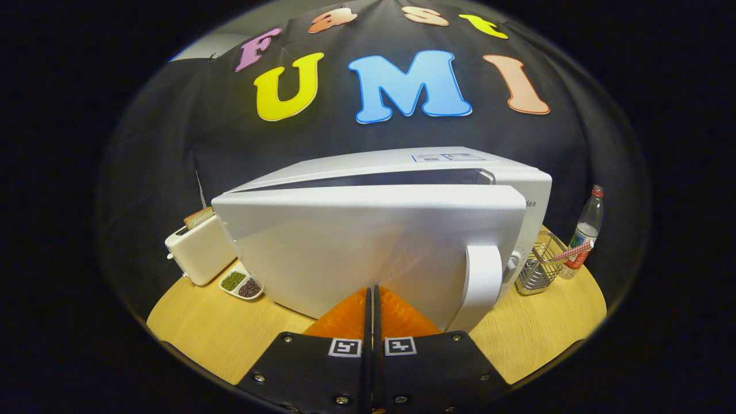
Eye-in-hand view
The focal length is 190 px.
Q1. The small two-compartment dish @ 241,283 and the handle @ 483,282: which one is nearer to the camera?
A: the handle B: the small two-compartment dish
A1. A

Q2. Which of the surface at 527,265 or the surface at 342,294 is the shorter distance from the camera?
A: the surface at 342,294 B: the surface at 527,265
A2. A

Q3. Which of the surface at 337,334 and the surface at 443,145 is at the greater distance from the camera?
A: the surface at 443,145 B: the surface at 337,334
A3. A

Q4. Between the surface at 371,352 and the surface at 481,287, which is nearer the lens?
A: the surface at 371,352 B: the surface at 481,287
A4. A

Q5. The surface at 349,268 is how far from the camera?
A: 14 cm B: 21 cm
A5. A

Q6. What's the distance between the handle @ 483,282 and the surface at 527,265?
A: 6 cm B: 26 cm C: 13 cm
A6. B

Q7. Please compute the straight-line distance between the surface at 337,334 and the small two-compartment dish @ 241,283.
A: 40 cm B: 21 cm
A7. A

